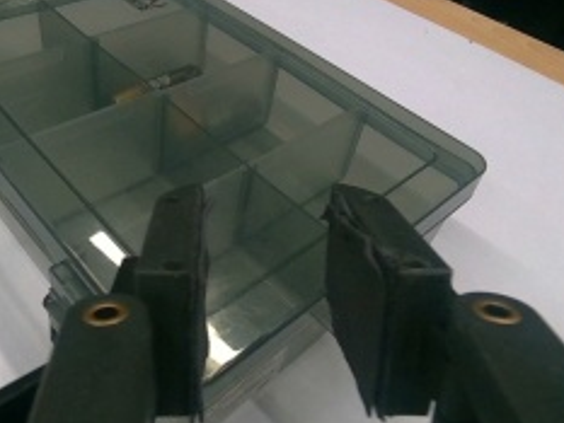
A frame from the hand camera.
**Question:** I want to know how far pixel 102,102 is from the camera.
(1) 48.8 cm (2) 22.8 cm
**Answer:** 2

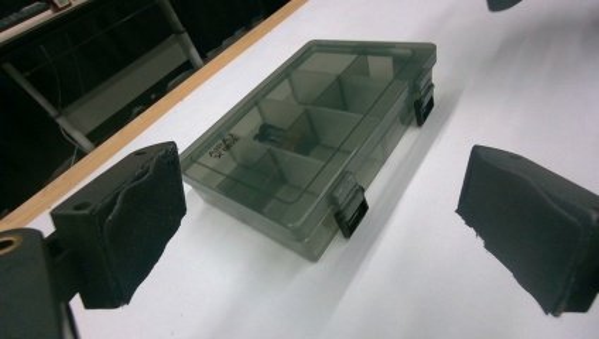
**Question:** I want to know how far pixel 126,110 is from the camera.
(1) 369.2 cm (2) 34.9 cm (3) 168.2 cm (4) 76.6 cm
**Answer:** 3

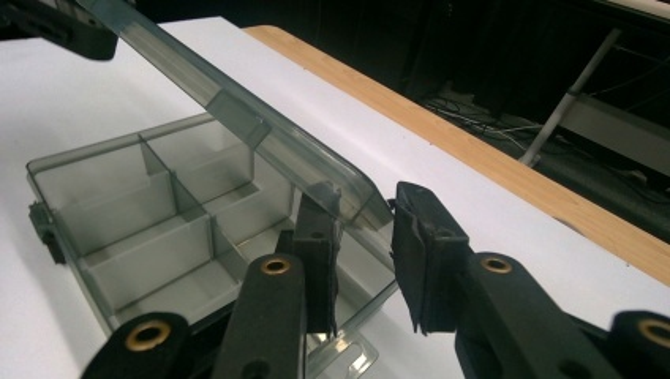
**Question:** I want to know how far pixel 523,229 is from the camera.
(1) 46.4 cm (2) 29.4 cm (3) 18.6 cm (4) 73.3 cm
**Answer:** 2

